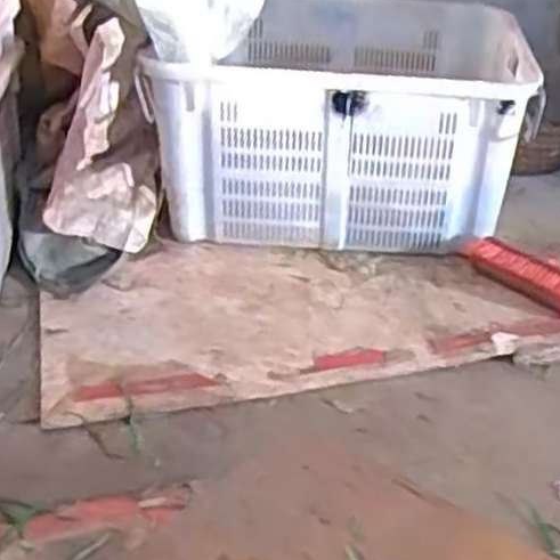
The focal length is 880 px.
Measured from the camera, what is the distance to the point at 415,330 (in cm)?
146.3

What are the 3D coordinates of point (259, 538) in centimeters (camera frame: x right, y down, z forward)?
(-1.4, 18.9, 66.2)

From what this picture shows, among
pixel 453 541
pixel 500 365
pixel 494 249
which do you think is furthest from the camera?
pixel 494 249

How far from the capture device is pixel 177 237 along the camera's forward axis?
5.479 ft

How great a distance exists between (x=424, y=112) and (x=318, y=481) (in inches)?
35.73

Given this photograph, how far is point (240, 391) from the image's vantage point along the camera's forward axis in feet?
4.34

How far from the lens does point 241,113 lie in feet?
4.87

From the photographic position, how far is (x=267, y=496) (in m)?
0.69

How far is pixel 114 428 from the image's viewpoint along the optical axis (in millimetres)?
1276

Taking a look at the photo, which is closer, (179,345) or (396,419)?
(396,419)

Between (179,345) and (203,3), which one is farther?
(203,3)

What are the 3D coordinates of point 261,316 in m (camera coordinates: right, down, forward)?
(-0.029, 0.060, 1.499)

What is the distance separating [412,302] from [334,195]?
0.25 metres

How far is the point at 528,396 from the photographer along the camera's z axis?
1315mm

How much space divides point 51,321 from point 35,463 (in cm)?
31.1

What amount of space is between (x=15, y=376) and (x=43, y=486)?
9.11 inches

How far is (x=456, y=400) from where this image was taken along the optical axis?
4.291 ft

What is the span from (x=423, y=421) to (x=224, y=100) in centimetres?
61.8

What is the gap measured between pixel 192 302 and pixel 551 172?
3.033 feet

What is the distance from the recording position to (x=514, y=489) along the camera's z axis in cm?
117.0

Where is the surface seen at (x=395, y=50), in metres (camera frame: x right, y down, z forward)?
(0.242, -0.483, 1.826)

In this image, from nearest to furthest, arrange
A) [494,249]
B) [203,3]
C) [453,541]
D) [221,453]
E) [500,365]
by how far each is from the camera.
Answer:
[453,541] < [221,453] < [500,365] < [494,249] < [203,3]

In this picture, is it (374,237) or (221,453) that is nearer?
(221,453)
